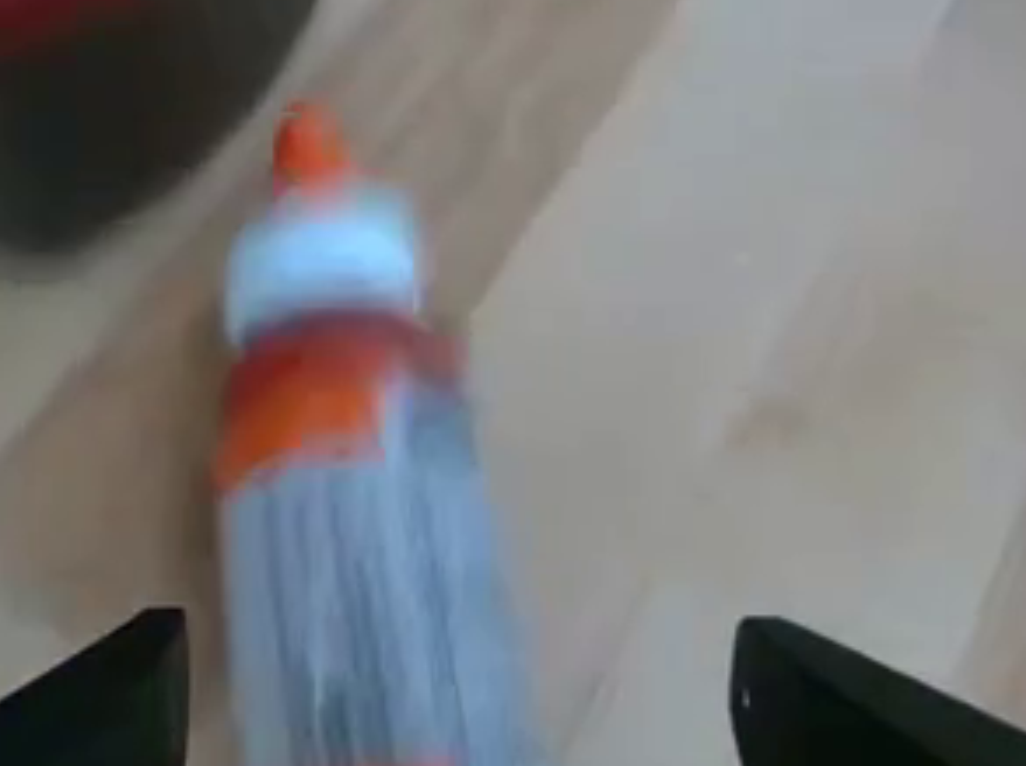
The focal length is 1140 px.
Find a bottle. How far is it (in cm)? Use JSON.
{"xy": [393, 753], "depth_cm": 12.3}
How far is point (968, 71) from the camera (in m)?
0.212
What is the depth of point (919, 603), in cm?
16.8
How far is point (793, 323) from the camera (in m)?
0.187
